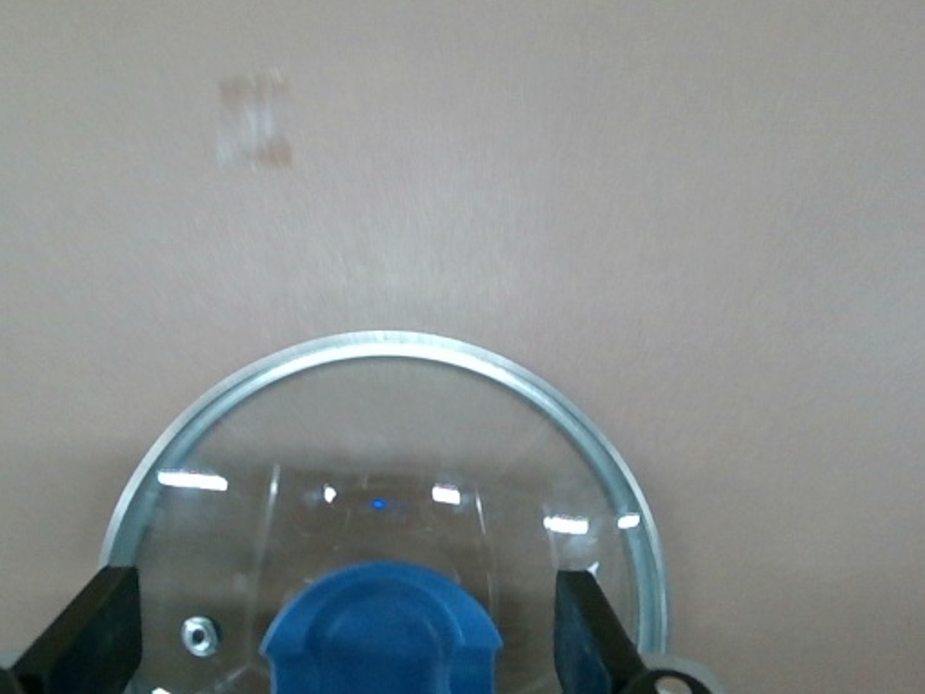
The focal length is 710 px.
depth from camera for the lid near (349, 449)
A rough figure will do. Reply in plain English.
Roughly 0.22 m from the viewpoint.
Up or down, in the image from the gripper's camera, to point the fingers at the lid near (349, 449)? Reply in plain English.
Move the hand up.
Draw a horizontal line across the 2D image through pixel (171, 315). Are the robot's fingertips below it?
Yes.
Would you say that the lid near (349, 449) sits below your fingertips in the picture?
No.
